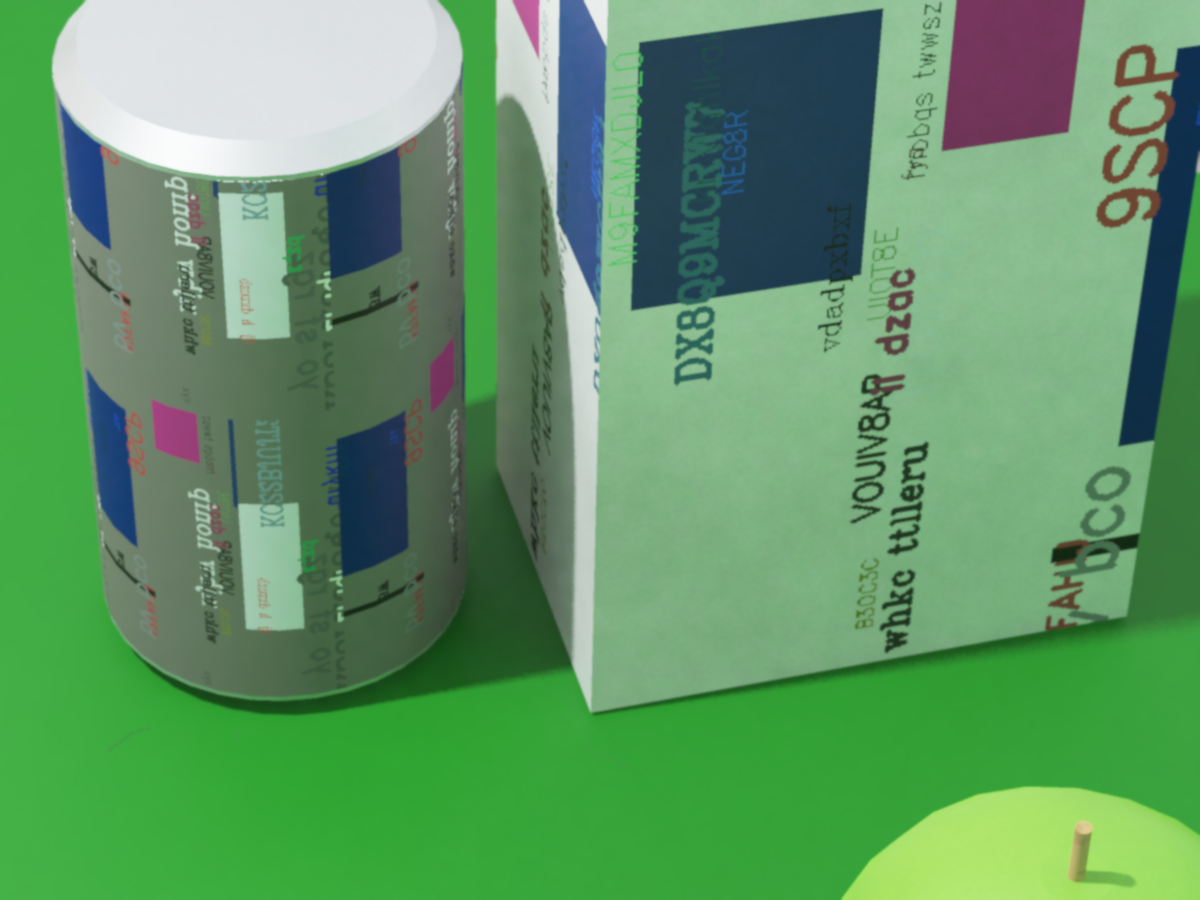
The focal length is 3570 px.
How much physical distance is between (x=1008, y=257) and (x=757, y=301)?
0.043 m

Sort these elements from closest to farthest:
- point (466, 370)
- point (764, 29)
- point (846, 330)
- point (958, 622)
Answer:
point (764, 29), point (846, 330), point (958, 622), point (466, 370)

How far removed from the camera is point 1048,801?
530mm

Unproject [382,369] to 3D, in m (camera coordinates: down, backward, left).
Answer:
(-0.013, -0.588, 0.036)

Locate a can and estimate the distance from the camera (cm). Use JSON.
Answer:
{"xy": [271, 330], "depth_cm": 57.4}

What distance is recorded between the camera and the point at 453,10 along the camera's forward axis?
31.50 inches

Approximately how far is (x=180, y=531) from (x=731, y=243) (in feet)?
0.358

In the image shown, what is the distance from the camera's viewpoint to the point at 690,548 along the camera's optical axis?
24.10 inches

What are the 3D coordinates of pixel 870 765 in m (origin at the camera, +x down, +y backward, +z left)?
(0.055, -0.624, -0.047)

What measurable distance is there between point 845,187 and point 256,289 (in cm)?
9.5

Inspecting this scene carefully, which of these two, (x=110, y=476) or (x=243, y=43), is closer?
(x=243, y=43)

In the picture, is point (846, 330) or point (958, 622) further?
point (958, 622)

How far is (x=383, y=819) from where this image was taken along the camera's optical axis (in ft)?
2.009

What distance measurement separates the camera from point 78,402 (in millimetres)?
695

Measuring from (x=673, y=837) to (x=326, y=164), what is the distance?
135 mm

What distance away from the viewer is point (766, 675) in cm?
63.7

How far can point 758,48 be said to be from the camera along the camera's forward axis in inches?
21.54

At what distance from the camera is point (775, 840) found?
610 mm
